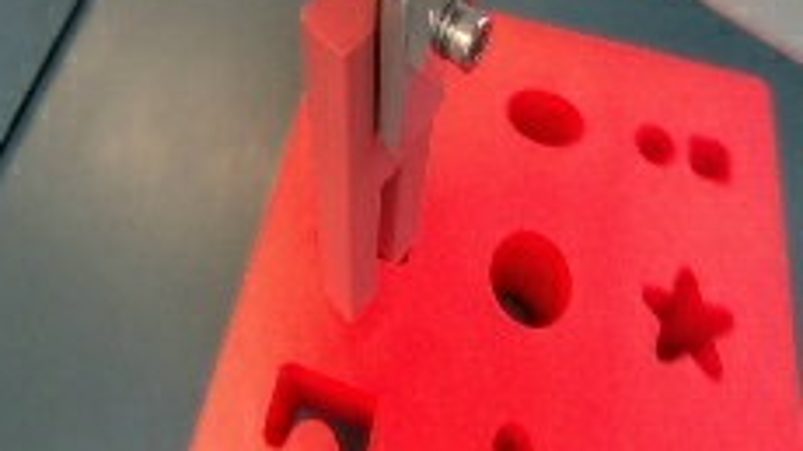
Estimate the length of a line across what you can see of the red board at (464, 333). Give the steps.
Real size ≈ 23.7 cm
Edges: (228, 333), (790, 333)
Size in the image = 790 - 228 = 562 px
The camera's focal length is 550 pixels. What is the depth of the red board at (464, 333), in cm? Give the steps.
Depth = focal length × real size / size in the image = 550 × 23.7 / 562 = 23.2 cm
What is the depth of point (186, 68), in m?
0.361
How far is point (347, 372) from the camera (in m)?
0.227
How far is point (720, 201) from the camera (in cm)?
25.2
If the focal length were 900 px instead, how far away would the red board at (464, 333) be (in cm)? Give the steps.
Depth = focal length × real size / size in the image = 900 × 23.7 / 562 = 38.0 cm
